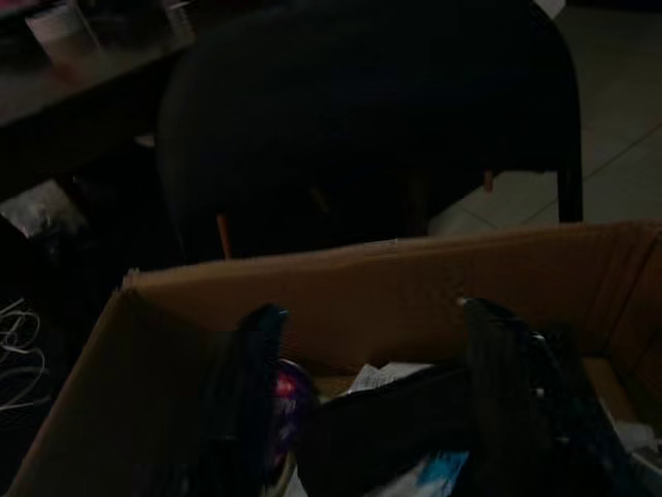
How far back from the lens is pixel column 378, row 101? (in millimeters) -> 420 mm
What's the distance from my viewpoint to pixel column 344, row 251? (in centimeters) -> 25.8 cm
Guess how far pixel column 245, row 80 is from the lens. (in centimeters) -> 41.0 cm
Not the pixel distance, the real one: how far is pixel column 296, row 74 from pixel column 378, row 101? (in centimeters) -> 8.5 cm
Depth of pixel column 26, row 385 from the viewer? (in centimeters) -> 105.8 cm
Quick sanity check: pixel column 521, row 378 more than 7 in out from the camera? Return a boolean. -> false
